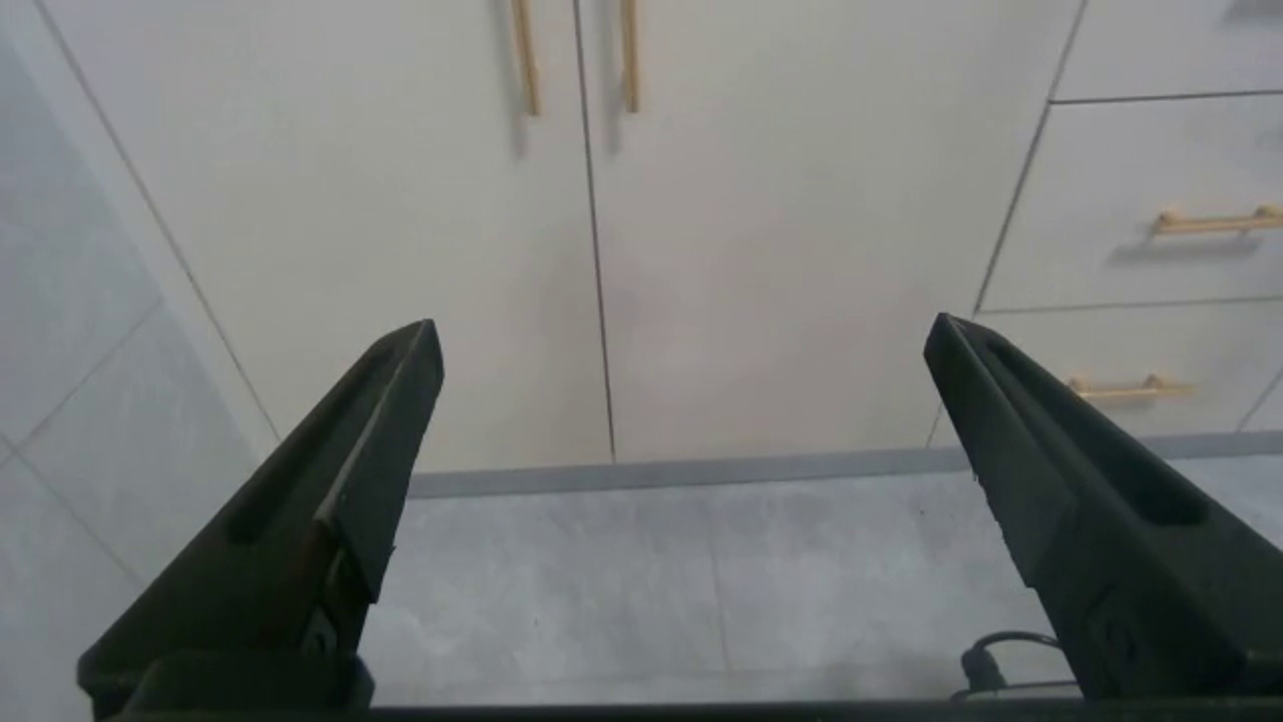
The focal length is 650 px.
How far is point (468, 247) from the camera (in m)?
0.612
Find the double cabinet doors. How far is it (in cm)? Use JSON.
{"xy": [804, 201], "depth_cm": 59.3}
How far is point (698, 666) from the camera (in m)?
0.741
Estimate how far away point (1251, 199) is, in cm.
60.9
